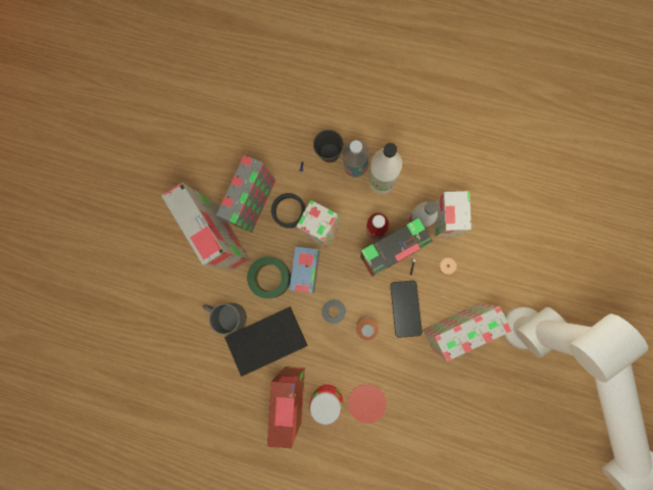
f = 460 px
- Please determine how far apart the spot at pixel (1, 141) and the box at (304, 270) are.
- 1.02 m
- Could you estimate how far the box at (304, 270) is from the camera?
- 1.24 m
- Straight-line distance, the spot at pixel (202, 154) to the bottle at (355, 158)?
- 0.48 m
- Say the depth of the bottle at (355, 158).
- 1.18 m
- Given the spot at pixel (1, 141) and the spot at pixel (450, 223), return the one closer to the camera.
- the spot at pixel (450, 223)
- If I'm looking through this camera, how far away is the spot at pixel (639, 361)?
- 1.23 m
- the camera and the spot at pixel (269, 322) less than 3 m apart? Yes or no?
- yes
